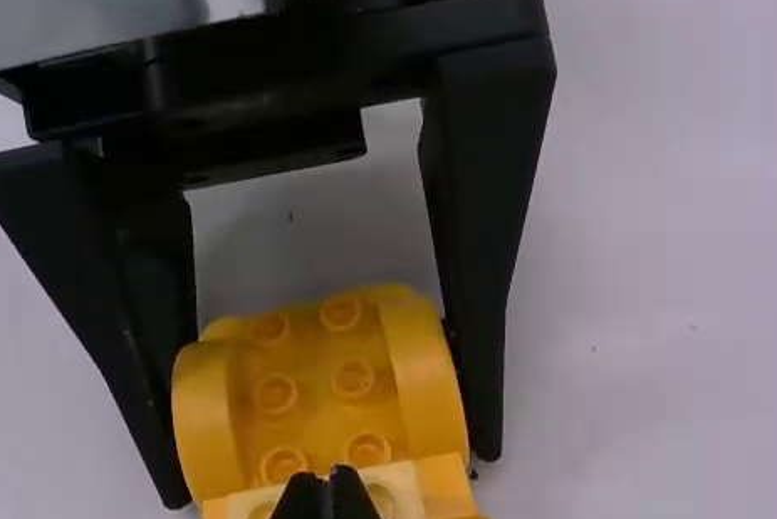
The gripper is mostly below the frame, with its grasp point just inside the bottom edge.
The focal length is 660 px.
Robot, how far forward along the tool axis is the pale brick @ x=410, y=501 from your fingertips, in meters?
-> 0.008 m.
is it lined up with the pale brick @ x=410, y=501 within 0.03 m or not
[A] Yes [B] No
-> [A] Yes
